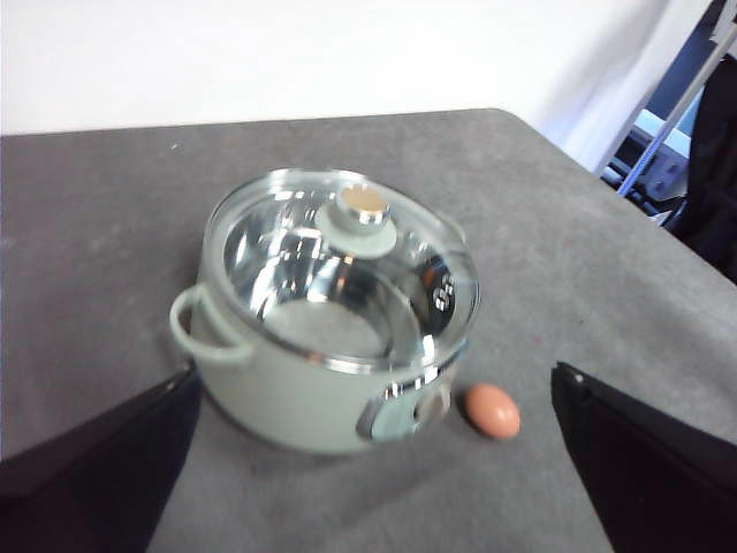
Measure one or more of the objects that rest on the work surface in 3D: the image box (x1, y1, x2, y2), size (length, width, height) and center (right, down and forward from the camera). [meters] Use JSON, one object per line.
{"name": "brown egg", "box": [465, 384, 521, 439], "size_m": [0.058, 0.038, 0.035], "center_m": [0.121, 0.138, 0.518]}

